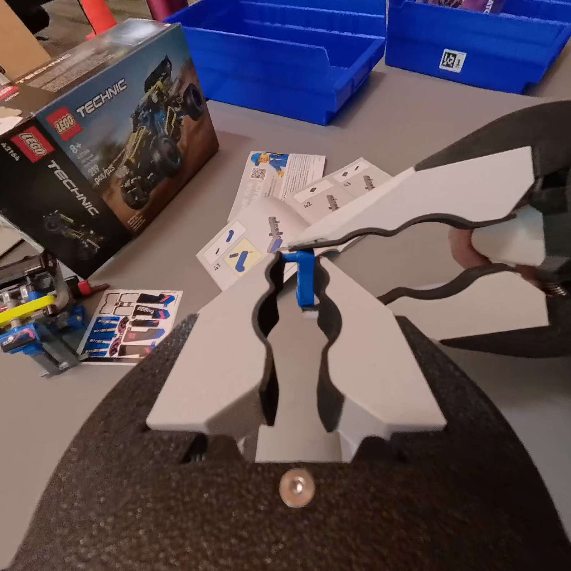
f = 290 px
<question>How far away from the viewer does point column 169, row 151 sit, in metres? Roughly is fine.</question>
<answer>0.35 m</answer>
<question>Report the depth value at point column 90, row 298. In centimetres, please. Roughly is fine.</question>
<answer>31 cm</answer>
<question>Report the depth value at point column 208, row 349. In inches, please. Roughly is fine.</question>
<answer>3 in</answer>
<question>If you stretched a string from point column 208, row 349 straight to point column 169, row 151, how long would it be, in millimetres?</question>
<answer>342 mm</answer>
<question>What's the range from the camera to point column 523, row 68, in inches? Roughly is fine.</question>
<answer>18 in</answer>
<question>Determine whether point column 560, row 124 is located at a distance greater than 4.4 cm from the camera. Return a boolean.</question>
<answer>True</answer>
